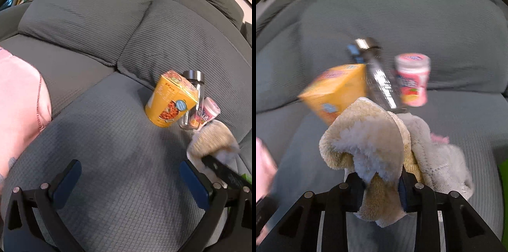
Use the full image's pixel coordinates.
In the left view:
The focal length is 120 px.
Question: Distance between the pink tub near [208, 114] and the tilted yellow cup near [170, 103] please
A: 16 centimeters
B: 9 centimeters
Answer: A: 16 centimeters

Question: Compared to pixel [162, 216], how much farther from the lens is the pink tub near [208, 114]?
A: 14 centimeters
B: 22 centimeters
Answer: A: 14 centimeters

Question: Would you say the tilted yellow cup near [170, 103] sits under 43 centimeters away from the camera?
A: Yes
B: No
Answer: A: Yes

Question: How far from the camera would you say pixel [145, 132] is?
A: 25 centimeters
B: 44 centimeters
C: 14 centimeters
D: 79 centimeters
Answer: A: 25 centimeters

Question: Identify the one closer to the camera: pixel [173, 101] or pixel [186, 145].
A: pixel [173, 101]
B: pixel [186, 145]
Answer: A: pixel [173, 101]

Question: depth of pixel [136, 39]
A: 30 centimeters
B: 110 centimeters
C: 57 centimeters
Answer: A: 30 centimeters

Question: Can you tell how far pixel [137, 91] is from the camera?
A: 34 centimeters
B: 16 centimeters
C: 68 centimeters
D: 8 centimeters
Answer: A: 34 centimeters

